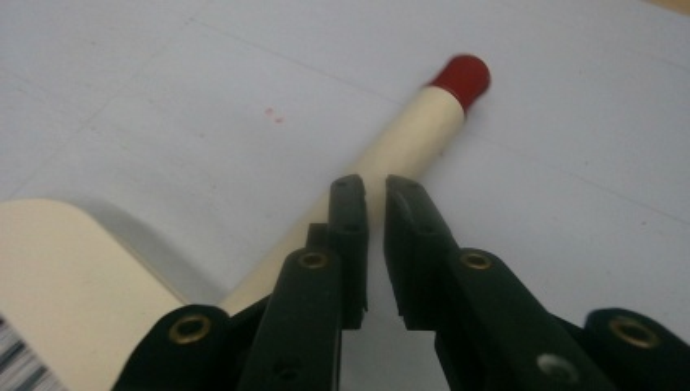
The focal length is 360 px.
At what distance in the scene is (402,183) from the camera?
0.098 meters

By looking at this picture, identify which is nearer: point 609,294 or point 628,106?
point 609,294

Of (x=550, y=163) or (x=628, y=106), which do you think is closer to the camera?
(x=550, y=163)

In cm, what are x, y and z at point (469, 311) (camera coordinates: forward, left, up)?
(5.9, -2.1, -2.0)

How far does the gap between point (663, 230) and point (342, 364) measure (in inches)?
5.91

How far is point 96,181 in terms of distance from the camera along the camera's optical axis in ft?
0.429

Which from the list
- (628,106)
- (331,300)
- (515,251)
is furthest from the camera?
(628,106)

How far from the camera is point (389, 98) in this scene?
16.6cm

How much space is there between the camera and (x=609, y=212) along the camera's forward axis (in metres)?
0.153

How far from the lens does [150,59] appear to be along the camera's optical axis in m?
0.159

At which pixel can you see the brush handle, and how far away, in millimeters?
(415, 134), 134 millimeters

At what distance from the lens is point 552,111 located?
0.576 ft

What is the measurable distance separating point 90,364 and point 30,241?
0.056 m

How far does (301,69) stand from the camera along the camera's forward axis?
0.549ft

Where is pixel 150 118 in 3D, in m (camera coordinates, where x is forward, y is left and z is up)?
(0.146, 0.080, 0.032)

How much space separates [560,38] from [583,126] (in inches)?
2.46

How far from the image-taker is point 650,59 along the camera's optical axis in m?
0.203

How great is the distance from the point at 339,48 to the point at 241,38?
1.88 inches
